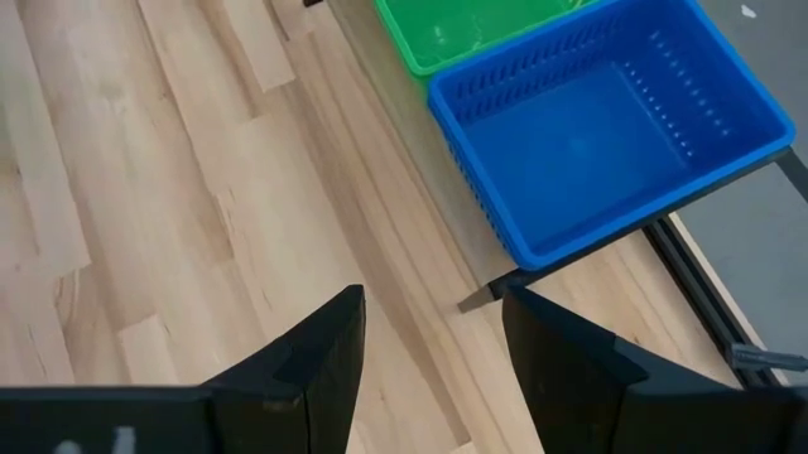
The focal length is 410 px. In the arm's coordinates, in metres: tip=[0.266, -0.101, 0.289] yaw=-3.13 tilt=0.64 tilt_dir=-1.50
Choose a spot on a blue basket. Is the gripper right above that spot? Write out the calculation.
Blue basket: pixel (610, 114)
Going straight down, the gripper lands at: (425, 336)
Error right in the image: about 0.122 m
Error up in the image: about 0.137 m
Image right, in the arm's axes = (cos(yaw), sin(yaw)) = (cos(-3.13), sin(-3.13)) = (-1.000, -0.012)
Image up, in the arm's axes = (-sin(yaw), cos(yaw)) = (0.012, -1.000)
Move = error right * image right + error up * image up = 0.122 * (-1.000, -0.012) + 0.137 * (0.012, -1.000) = (-0.120, -0.138) m
New position = tip + move = (0.266, -0.101) + (-0.120, -0.138) = (0.146, -0.239) m
Distance to move = sqrt((-0.120)^2 + (-0.138)^2) = 0.183 m
Lined up (within 0.02 m)? 0.183 >= 0.02, so no
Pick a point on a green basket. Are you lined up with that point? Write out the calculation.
Green basket: pixel (445, 30)
Going straight down, the gripper lands at: (425, 336)
Error right in the image: about 0.016 m
Error up in the image: about 0.214 m
Image right, in the arm's axes = (cos(yaw), sin(yaw)) = (cos(-3.13), sin(-3.13)) = (-1.000, -0.012)
Image up, in the arm's axes = (-sin(yaw), cos(yaw)) = (0.012, -1.000)
Move = error right * image right + error up * image up = 0.016 * (-1.000, -0.012) + 0.214 * (0.012, -1.000) = (-0.013, -0.214) m
New position = tip + move = (0.266, -0.101) + (-0.013, -0.214) = (0.253, -0.315) m
Distance to move = sqrt((-0.013)^2 + (-0.214)^2) = 0.214 m
Lined up (within 0.02 m)? 0.214 >= 0.02, so no
